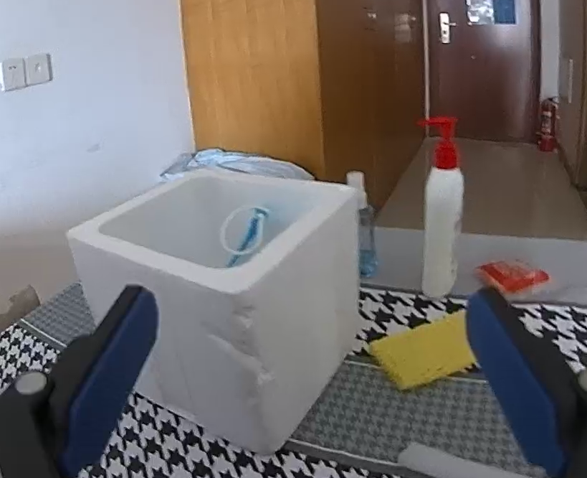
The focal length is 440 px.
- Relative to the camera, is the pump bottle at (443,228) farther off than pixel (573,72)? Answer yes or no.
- no
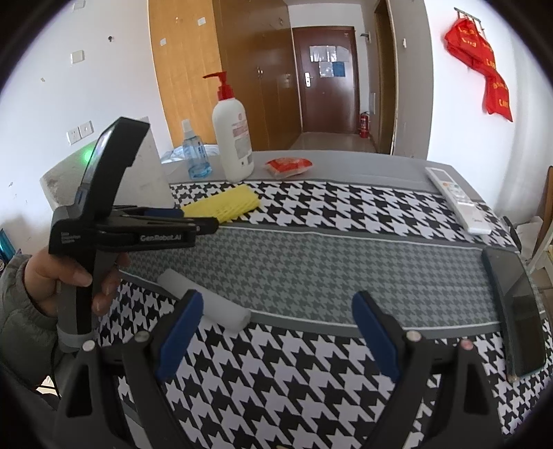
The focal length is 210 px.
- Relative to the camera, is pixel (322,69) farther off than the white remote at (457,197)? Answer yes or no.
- yes
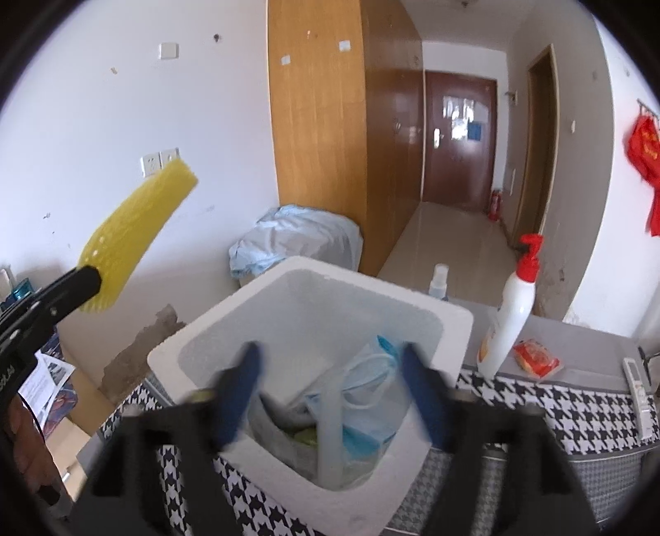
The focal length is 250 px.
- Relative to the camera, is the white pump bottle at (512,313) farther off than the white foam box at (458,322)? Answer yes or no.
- yes
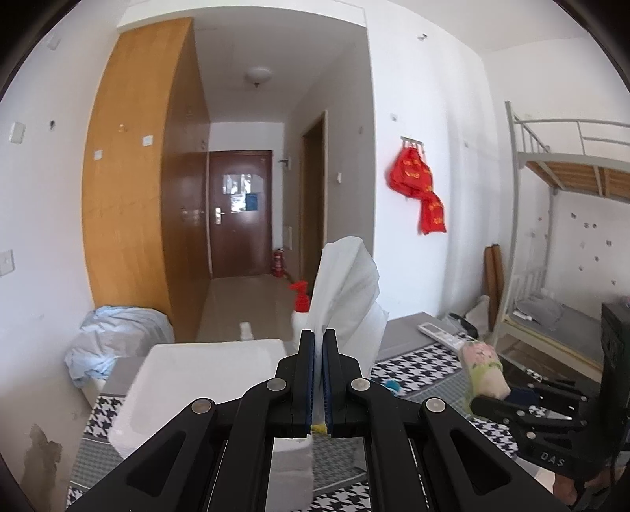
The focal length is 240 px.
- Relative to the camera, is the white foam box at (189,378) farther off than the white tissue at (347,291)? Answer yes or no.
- yes
